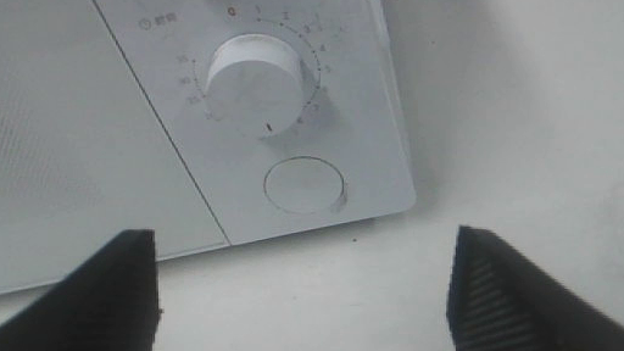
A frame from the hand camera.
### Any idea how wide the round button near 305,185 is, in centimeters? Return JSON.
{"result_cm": 3.6}

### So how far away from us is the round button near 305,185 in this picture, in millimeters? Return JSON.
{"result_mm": 276}

